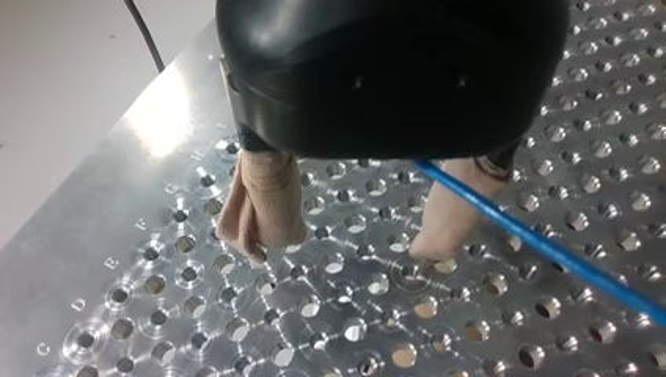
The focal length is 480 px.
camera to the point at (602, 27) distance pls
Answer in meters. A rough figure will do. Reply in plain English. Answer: Measured from the camera, the point at (602, 27) is 0.25 m away.
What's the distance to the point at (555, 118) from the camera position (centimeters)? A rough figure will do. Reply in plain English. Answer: Seen from the camera, the point at (555, 118) lies at a depth of 22 cm.
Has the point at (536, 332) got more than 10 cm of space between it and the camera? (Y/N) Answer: Y.
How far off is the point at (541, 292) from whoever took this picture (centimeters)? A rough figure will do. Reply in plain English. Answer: From the viewpoint of this photo, the point at (541, 292) is 18 cm away.
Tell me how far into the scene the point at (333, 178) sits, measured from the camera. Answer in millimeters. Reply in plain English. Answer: The point at (333, 178) has a depth from the camera of 215 mm.
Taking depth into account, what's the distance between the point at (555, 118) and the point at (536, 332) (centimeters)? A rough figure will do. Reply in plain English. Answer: The point at (536, 332) lies at a distance from the point at (555, 118) of about 10 cm.
